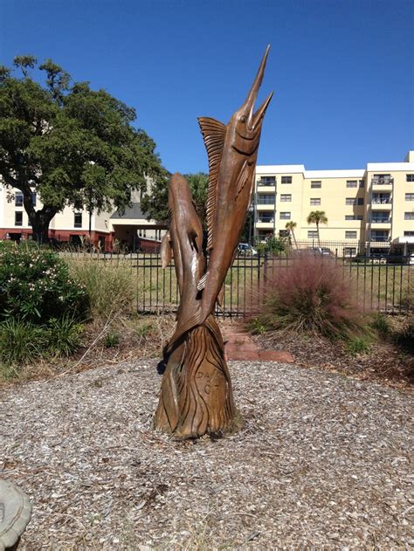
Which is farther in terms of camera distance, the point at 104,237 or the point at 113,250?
the point at 104,237

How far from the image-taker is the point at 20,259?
235 inches

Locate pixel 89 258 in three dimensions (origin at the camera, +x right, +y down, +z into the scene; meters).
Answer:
(-2.27, -0.34, 8.14)

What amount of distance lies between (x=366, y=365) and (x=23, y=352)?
457 cm

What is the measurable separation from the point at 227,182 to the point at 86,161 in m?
22.5

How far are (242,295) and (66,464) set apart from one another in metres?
6.20

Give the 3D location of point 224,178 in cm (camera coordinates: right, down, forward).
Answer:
(13, -72, 313)

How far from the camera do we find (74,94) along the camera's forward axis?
25234mm

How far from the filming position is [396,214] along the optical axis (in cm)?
4872

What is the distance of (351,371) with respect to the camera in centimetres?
543

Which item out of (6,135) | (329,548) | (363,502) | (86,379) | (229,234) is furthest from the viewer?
(6,135)

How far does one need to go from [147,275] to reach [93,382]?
27.7 feet

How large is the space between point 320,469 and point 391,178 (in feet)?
171

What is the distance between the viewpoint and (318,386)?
4520 millimetres

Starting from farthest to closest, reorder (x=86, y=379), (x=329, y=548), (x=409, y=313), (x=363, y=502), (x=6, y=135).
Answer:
(x=6, y=135)
(x=409, y=313)
(x=86, y=379)
(x=363, y=502)
(x=329, y=548)

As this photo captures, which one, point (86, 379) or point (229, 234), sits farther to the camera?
point (86, 379)

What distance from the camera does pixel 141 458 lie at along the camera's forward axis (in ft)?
9.66

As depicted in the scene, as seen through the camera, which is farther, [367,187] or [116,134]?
[367,187]

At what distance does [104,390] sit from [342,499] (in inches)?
105

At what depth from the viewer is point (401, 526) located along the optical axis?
226cm

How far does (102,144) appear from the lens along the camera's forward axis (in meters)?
23.2

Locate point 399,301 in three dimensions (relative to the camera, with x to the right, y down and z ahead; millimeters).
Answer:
(3883, 528, 8492)

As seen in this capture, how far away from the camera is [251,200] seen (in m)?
3.22
